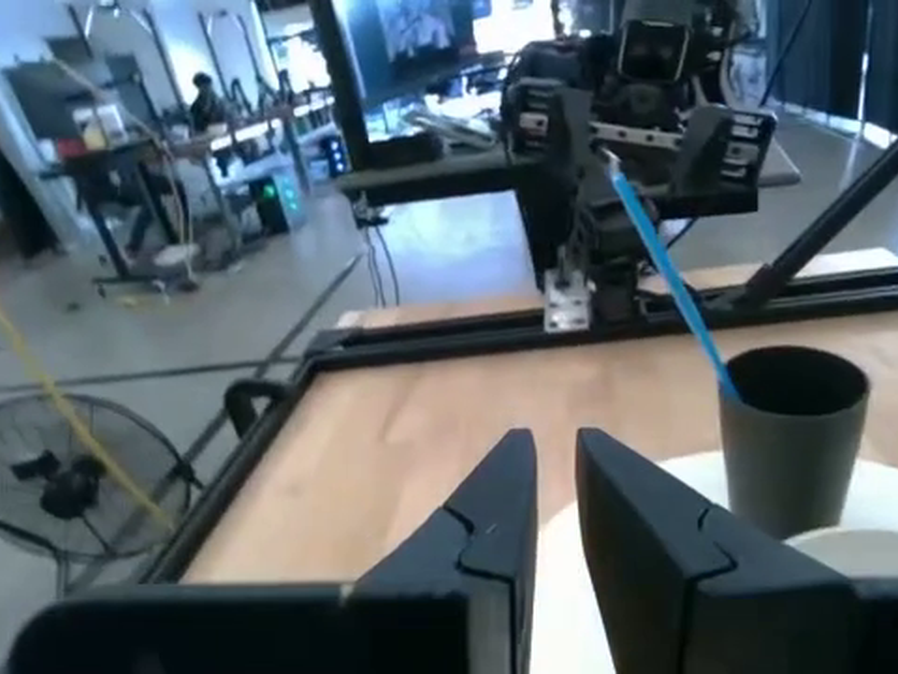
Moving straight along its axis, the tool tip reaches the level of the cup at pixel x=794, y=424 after 175 millimeters.
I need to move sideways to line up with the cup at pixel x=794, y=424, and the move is 140 millimeters right.
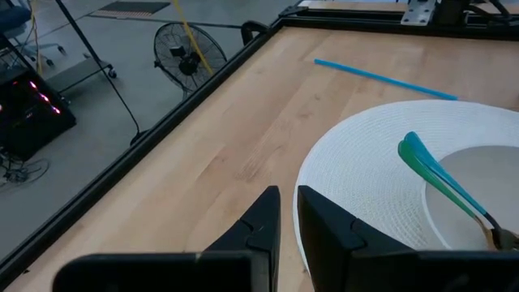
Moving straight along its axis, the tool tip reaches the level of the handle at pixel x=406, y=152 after 116 millimeters.
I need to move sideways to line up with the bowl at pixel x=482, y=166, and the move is 202 millimeters right.
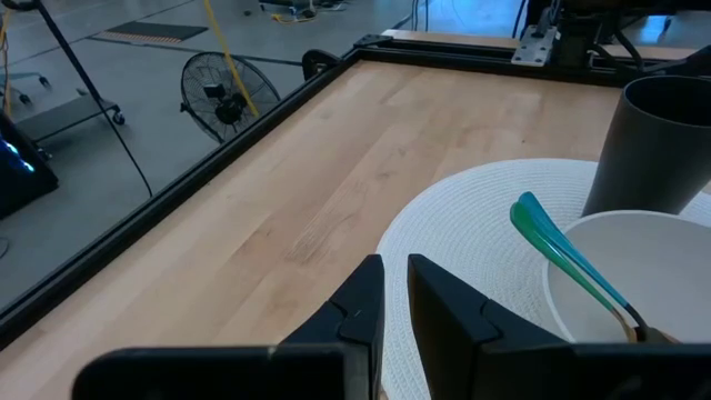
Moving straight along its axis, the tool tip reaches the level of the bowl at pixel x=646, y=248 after 129 millimeters.
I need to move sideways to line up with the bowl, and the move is 191 millimeters right.
